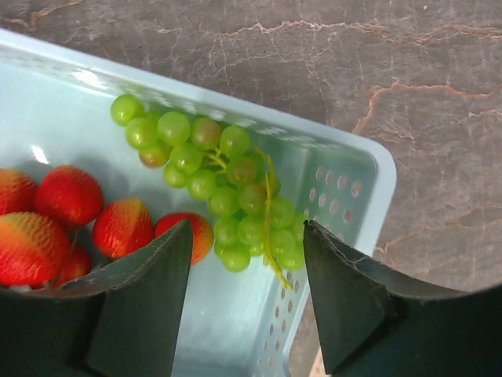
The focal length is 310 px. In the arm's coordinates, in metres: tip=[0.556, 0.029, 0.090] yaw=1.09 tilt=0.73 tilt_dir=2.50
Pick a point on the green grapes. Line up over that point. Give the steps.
Green grapes: pixel (227, 188)
Where the gripper would land: (239, 208)
Gap right in the image ≈ -0.007 m
Gap up in the image ≈ 0.011 m
Image right, in the arm's axes = (cos(yaw), sin(yaw)) = (cos(1.09), sin(1.09)) = (0.462, 0.887)
Image up, in the arm's axes = (-sin(yaw), cos(yaw)) = (-0.887, 0.462)
Move = gap right · image right + gap up · image up = -0.007 · (0.462, 0.887) + 0.011 · (-0.887, 0.462) = (-0.013, -0.001) m
New position = tip + move = (0.556, 0.029) + (-0.013, -0.001) = (0.543, 0.028) m
Distance to move = √((-0.013)² + (-0.001)²) = 0.013 m
Lined up to begin with (within 0.02 m)? 0.013 < 0.02, so yes
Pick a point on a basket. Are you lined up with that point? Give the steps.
Basket: pixel (370, 161)
Where the gripper would land: (239, 208)
Gap right in the image ≈ 0.058 m
Gap up in the image ≈ 0.030 m
Image right, in the arm's axes = (cos(yaw), sin(yaw)) = (cos(1.09), sin(1.09)) = (0.462, 0.887)
Image up, in the arm's axes = (-sin(yaw), cos(yaw)) = (-0.887, 0.462)
Move = gap right · image right + gap up · image up = 0.058 · (0.462, 0.887) + 0.030 · (-0.887, 0.462) = (0.000, 0.065) m
New position = tip + move = (0.556, 0.029) + (0.000, 0.065) = (0.556, 0.094) m
Distance to move = √(0.000² + 0.065²) = 0.065 m
Lined up (within 0.02 m)? 0.065 ≥ 0.02, so no
